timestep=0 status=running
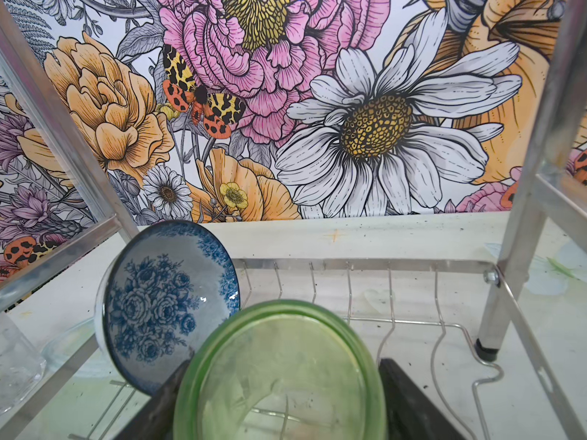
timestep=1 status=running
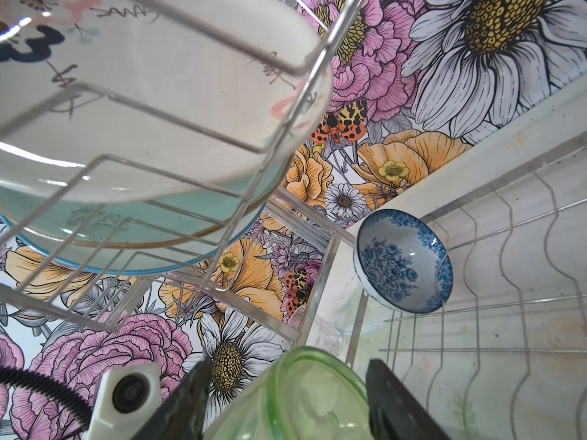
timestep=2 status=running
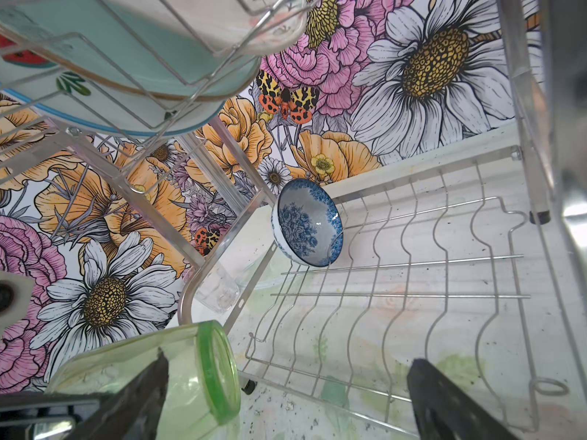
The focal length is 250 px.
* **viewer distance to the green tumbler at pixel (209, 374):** 150 mm
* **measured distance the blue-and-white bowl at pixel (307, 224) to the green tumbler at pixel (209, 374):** 260 mm
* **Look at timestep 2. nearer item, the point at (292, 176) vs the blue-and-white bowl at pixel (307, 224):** The blue-and-white bowl at pixel (307, 224)
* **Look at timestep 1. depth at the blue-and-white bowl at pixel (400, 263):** 325 mm
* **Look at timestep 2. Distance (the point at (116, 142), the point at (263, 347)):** 618 mm
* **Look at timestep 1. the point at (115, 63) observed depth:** 143 mm
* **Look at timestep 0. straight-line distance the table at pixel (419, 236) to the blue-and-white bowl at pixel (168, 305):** 325 mm
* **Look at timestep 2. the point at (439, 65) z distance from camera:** 433 mm
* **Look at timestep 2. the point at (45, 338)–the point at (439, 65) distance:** 879 mm
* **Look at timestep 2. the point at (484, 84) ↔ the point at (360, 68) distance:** 204 mm
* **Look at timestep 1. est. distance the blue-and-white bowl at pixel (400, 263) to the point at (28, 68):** 361 mm
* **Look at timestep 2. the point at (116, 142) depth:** 638 mm
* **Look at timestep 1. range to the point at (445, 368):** 226 mm
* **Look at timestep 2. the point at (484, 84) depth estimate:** 424 mm
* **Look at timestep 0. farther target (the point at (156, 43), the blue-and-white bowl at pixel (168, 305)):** The point at (156, 43)
